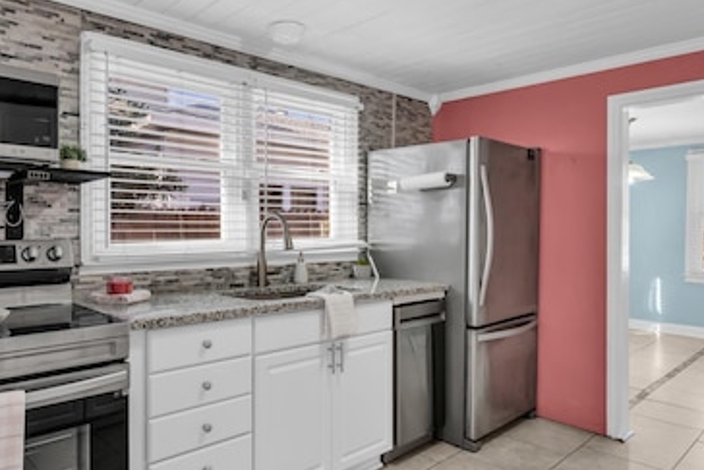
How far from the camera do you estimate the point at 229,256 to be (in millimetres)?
2893

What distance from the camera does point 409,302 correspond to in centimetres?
313

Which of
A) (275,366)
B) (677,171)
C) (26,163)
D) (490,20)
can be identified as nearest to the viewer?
(26,163)

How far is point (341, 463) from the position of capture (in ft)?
8.89

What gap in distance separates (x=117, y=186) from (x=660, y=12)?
2.78m

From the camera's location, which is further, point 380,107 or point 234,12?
point 380,107

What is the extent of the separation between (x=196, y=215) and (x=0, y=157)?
111 centimetres

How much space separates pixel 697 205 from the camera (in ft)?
22.0

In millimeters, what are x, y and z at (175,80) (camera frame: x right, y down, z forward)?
(-927, -803, 2665)

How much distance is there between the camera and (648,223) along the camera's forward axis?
699 cm

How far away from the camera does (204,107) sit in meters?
2.82

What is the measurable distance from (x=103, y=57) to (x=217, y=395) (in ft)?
5.28

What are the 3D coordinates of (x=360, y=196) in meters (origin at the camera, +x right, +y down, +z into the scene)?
(0.03, -0.27, 3.76)

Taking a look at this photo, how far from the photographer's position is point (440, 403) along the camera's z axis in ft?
11.1

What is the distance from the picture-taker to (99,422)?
5.59 ft

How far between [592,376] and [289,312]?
2.22 m

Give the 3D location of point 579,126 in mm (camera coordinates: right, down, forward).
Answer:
(1421, -705, 3718)

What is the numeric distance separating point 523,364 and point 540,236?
85cm

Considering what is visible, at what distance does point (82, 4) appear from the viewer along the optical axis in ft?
7.40

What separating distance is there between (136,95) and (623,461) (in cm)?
328

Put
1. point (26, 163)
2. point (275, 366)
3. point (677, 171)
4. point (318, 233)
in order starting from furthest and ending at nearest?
point (677, 171) → point (318, 233) → point (275, 366) → point (26, 163)

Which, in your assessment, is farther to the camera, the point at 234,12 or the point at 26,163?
the point at 234,12

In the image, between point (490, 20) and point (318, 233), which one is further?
point (318, 233)
